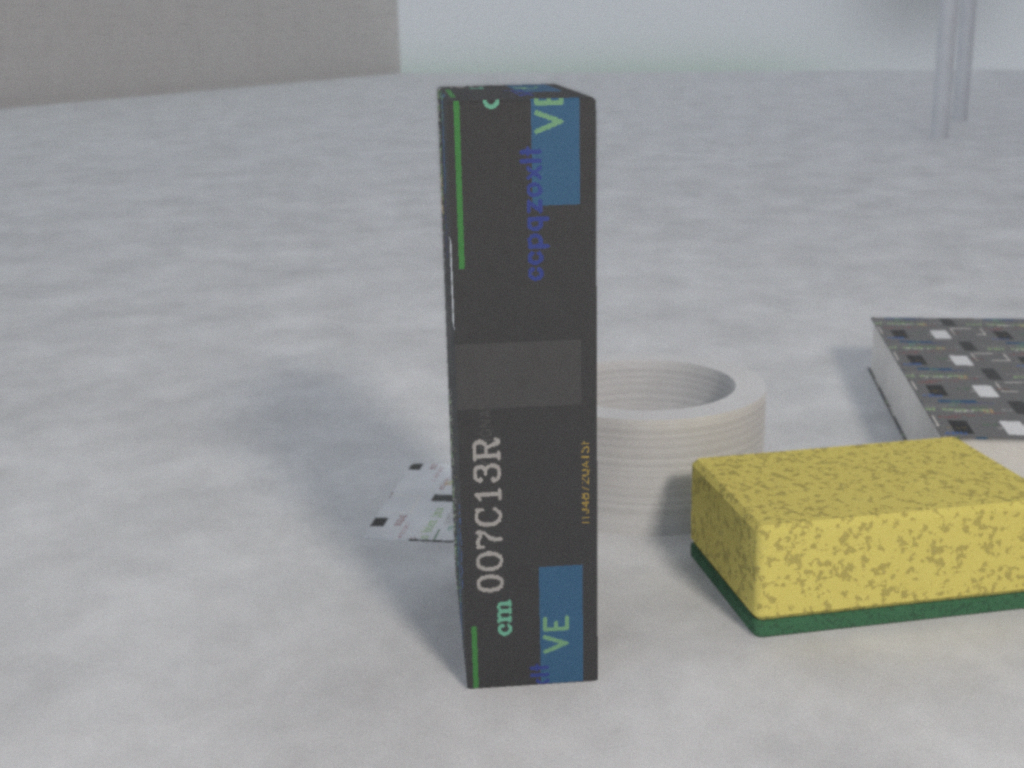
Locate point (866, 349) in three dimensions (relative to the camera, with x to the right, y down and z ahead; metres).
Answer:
(0.215, -0.021, 0.749)

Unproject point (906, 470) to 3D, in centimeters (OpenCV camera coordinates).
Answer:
(14.0, 3.1, 43.7)

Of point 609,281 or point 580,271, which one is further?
point 609,281

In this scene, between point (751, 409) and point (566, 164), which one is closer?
point (566, 164)

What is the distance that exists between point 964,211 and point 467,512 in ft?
3.440

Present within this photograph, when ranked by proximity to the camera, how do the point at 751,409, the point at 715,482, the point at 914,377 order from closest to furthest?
the point at 715,482 < the point at 751,409 < the point at 914,377

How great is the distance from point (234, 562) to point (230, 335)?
1.226 feet

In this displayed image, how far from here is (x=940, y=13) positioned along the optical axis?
1974mm

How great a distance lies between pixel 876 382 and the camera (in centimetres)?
67.8

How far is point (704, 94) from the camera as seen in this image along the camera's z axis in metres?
3.382

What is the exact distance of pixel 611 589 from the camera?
440mm

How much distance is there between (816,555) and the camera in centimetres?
39.7

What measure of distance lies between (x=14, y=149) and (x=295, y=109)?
1032mm

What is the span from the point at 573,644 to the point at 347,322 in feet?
1.666

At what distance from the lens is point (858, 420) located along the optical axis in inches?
24.32

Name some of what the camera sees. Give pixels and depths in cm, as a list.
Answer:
- box (522, 377): 34.9 cm

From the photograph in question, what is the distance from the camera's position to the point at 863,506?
406 mm

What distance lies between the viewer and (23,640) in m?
0.412
